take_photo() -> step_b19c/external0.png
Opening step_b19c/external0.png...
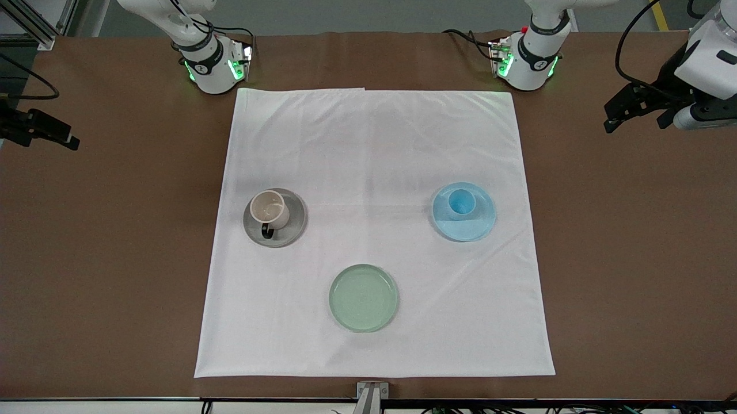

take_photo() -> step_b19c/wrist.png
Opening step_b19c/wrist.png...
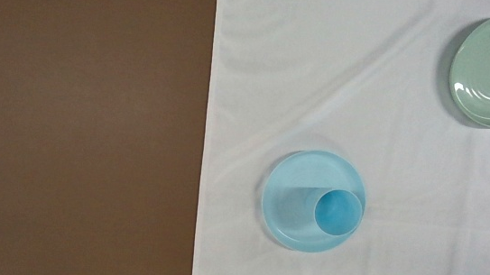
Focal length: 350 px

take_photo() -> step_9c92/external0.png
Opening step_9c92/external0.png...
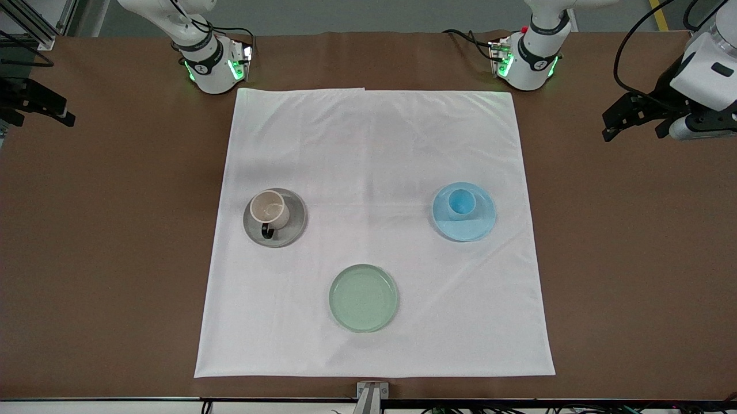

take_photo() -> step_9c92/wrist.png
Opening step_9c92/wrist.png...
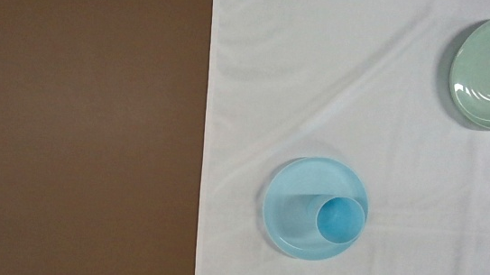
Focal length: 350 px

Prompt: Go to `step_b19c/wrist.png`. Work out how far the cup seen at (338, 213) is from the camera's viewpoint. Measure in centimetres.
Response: 58.4 cm, roughly.

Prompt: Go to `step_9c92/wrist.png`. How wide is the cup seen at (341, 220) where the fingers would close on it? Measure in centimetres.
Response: I'd say 7.3 cm.

